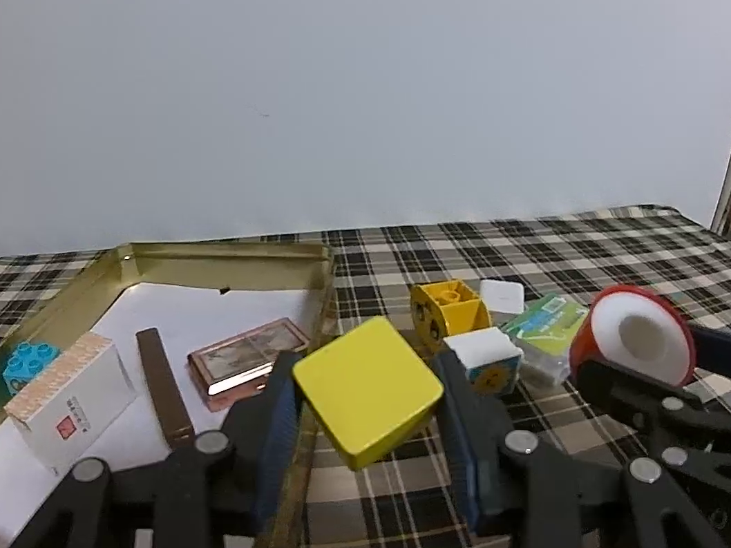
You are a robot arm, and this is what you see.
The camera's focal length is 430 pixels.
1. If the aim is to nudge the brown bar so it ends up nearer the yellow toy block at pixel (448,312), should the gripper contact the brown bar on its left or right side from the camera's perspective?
left
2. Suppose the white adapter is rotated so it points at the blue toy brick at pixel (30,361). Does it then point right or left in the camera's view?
left
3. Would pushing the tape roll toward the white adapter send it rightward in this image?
no
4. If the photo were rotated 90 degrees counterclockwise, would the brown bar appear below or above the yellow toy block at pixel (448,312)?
below
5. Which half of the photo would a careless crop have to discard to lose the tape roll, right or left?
right
